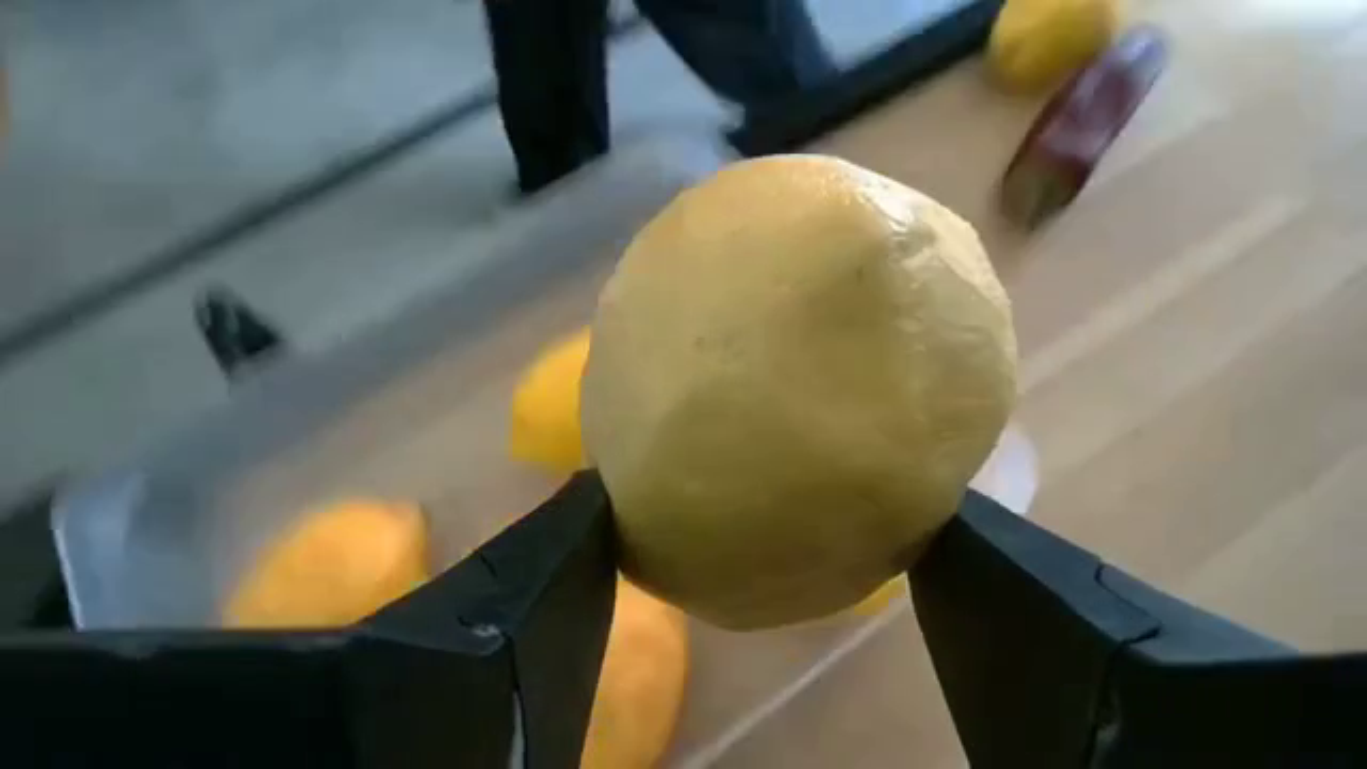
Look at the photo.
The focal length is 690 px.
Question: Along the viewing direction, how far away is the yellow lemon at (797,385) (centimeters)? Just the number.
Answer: 7.5

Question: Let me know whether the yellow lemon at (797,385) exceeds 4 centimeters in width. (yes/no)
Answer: Yes.

